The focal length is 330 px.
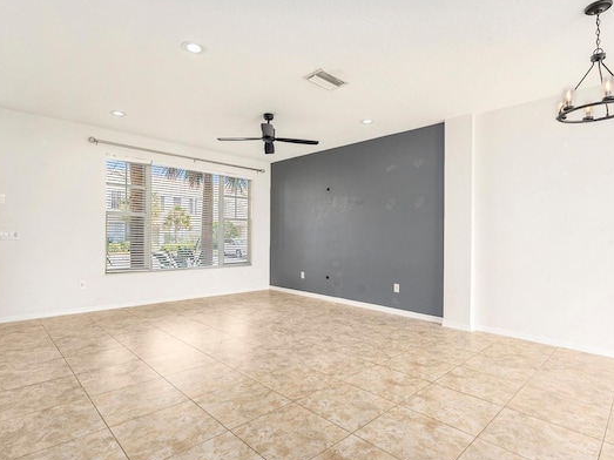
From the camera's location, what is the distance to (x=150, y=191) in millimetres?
5517

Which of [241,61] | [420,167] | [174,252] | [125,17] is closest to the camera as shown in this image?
[125,17]

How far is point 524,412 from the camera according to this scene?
2205 millimetres

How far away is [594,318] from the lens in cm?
338

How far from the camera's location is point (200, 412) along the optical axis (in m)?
2.15

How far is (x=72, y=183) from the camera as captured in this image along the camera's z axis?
4.74 meters

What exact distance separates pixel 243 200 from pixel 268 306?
2.49 metres

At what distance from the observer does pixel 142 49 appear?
2.81 metres

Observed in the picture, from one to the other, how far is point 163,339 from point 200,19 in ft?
10.2

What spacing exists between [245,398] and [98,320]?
122 inches

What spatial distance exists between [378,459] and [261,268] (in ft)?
18.2

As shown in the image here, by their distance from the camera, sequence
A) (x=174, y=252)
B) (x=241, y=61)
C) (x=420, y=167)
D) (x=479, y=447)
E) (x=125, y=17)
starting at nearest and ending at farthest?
(x=479, y=447), (x=125, y=17), (x=241, y=61), (x=420, y=167), (x=174, y=252)

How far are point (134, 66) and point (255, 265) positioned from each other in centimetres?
453

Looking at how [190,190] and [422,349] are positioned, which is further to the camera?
[190,190]

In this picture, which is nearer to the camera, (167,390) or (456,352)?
(167,390)

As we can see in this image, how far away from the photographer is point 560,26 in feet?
8.02

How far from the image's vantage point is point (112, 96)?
12.4ft

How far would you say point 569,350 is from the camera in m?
3.47

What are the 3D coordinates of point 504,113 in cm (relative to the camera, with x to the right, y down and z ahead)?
(238, -141, 405)

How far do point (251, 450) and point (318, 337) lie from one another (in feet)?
6.93

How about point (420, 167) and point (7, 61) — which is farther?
point (420, 167)

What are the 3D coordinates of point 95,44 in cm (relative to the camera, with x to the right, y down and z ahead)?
(-172, -151, 273)

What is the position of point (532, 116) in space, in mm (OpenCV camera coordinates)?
(2578, -1292, 3831)
